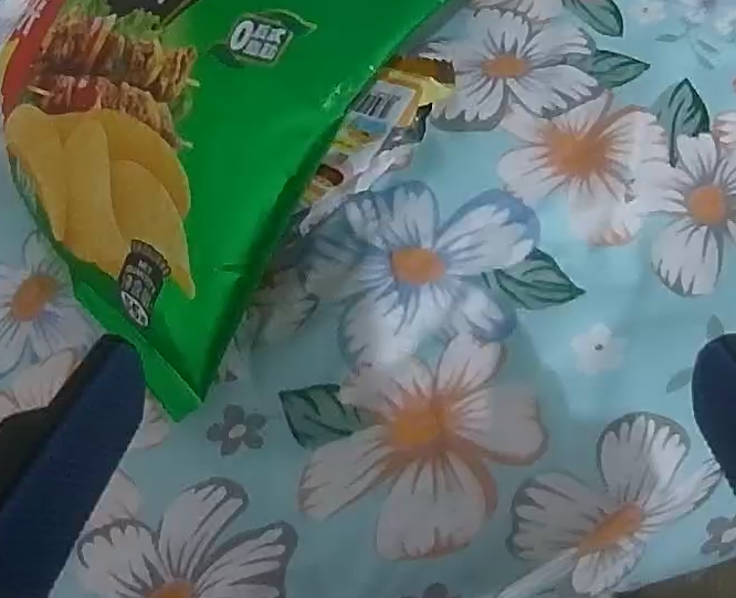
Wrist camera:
Say the depth of the surface at (635, 526). (Unit: cm) Tell me briefly.

17.0 cm or so.

The surface at (41, 384) — depth? (Unit: cm) Tell me briefly.

Approximately 21.4 cm.

Work out how far the surface at (196, 503) is from the camera's viewpoint. (Unit: cm) Tell me briefly.

19.0 cm.

How far does the surface at (476, 441) lie from the point of view of this shot? (Unit: cm) Answer in a sentence.

I'd say 18.7 cm.

distance from camera to the surface at (62, 207)? (Unit: cm) Tell me briefly.

Approximately 21.7 cm.

Calculate the distance from the surface at (196, 503) to the surface at (255, 390). (Unit: cm) Answer in a sentence.

That's roughly 4.0 cm.

how far apart the surface at (41, 384) and the surface at (62, 207)
(Unit: cm) Answer in a sentence.

The distance is about 6.1 cm.

what depth is the surface at (578, 250) at
(Unit: cm) Answer in a sentence.

It's about 21.3 cm away.

